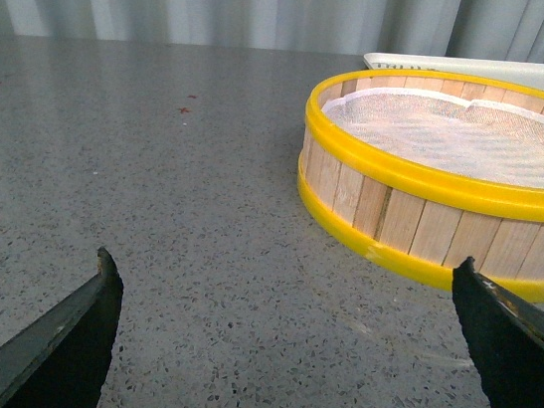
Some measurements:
For the fingers to line up with the wooden steamer basket at pixel (415, 218), the hand should shift 8 cm right.
Along the tool axis, the wooden steamer basket at pixel (415, 218) sits beyond the tool tip by 10 cm.
